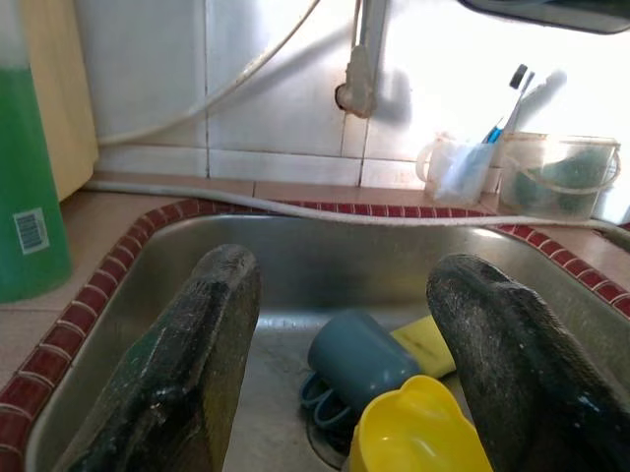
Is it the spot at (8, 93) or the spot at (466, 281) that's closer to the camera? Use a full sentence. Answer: Comparing the spot at (8, 93) with the spot at (466, 281), the nearer to the camera is the spot at (466, 281).
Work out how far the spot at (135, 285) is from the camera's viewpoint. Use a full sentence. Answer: Measured from the camera, the spot at (135, 285) is 31 cm away.
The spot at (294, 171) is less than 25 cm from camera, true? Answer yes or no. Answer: No.
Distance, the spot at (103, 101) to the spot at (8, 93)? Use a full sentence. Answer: The distance separating the spot at (103, 101) and the spot at (8, 93) is roughly 25 cm.
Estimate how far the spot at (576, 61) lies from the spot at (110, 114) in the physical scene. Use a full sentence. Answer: The 3D distance between the spot at (110, 114) and the spot at (576, 61) comes to 55 cm.
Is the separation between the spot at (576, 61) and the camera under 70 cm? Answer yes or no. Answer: Yes.
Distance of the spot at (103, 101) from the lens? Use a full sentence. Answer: The spot at (103, 101) has a depth from the camera of 43 cm.
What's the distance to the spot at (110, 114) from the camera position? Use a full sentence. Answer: The z-distance from the camera to the spot at (110, 114) is 44 cm.
